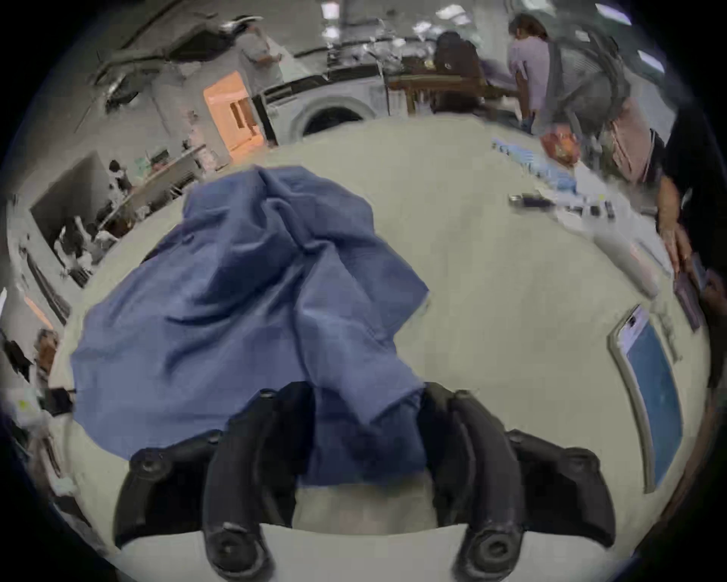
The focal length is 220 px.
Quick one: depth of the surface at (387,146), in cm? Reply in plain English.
The camera sees the surface at (387,146) at a depth of 31.4 cm.
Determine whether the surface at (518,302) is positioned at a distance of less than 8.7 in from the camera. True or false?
true
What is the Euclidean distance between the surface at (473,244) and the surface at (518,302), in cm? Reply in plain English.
distance from the surface at (473,244) to the surface at (518,302) is roughly 5.3 cm
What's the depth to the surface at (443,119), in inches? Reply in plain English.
The range from the camera to the surface at (443,119) is 19.9 in.
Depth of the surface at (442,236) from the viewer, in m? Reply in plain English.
In this image, the depth of the surface at (442,236) is roughly 0.149 m.
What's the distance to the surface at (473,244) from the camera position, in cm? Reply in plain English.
Looking through the camera, the surface at (473,244) is about 14.0 cm away.
